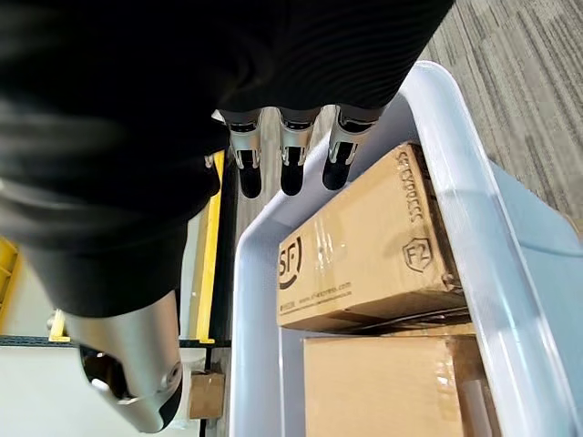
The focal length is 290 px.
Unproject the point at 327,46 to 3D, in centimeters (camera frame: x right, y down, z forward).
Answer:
(1.1, -4.1, 6.4)

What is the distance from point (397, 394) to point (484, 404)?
6.3 cm

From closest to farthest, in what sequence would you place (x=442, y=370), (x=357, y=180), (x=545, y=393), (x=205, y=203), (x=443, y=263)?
(x=205, y=203), (x=545, y=393), (x=443, y=263), (x=442, y=370), (x=357, y=180)

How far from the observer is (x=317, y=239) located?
31.7 centimetres

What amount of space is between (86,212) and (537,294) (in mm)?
170

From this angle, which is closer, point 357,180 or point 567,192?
point 357,180

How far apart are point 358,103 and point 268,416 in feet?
1.331

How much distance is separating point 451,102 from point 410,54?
125 millimetres

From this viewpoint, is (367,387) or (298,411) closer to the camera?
(367,387)

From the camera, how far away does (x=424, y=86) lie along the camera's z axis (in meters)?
0.176

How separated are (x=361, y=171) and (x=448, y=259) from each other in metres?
0.131

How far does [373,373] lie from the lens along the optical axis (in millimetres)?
272

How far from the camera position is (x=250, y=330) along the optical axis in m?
0.406

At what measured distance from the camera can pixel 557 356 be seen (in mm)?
116

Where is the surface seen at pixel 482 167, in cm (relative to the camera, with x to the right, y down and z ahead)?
(10.8, -3.4, 15.3)

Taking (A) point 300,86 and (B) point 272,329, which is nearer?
(A) point 300,86

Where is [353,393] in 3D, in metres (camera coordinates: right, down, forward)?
(0.076, 0.162, 0.289)

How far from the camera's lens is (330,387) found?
12.66 inches

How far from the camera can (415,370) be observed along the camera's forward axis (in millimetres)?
232

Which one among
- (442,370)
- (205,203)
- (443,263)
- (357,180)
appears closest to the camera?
(205,203)

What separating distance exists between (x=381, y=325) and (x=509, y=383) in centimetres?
20.2

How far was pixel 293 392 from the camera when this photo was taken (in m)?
0.392

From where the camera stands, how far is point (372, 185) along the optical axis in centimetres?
24.9
